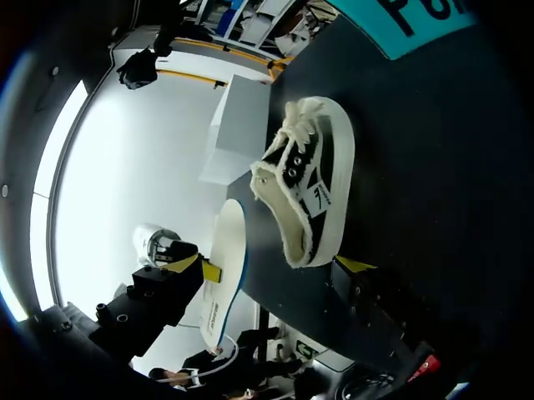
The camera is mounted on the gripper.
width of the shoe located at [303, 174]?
Around 13.0 centimeters
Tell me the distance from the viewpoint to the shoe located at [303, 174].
Around 19.8 centimeters
